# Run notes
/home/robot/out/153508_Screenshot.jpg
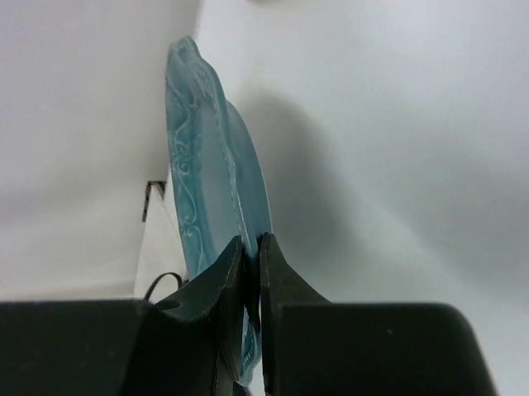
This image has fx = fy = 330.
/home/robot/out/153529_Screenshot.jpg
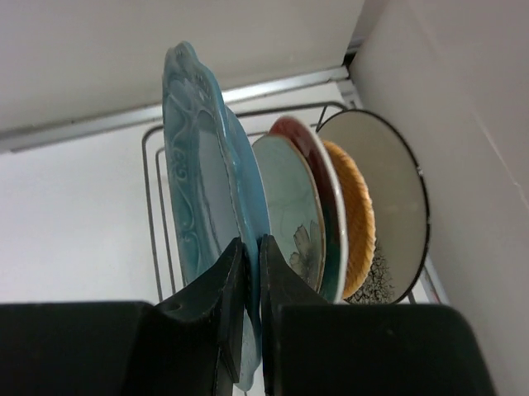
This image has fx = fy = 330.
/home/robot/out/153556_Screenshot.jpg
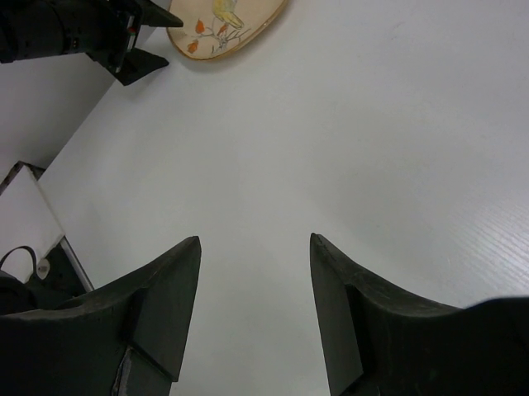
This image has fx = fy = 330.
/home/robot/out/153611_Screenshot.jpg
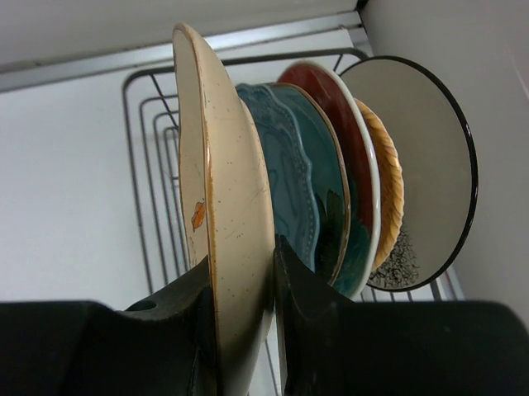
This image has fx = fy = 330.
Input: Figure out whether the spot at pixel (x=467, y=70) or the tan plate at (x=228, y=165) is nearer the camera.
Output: the tan plate at (x=228, y=165)
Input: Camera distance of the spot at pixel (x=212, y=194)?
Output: about 9.3 centimetres
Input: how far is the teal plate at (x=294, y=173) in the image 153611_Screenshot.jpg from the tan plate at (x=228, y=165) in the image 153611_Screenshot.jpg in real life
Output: about 12.4 centimetres
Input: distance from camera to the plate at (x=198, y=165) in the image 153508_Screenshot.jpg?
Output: about 19.8 centimetres
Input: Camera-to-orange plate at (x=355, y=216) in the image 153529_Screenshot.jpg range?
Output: about 30.2 centimetres
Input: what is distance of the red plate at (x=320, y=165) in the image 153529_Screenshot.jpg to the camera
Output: about 26.1 centimetres
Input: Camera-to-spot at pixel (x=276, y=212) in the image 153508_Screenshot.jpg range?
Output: about 27.1 centimetres
